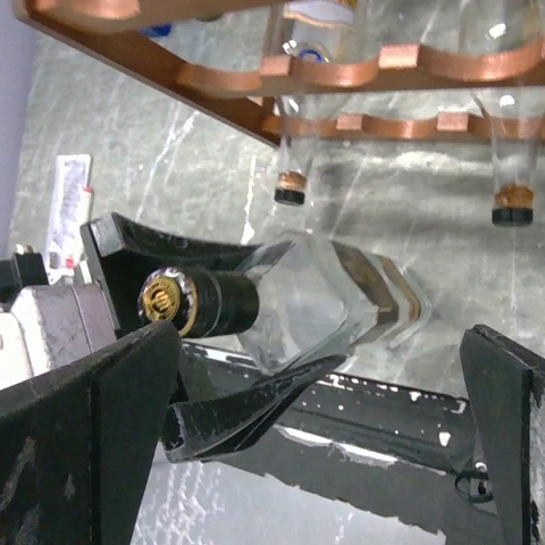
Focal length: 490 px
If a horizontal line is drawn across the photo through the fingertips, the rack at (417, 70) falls above it.
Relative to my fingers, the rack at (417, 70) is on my right.
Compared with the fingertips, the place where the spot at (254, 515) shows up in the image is lower.
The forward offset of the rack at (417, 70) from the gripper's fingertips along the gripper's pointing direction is 201 mm.
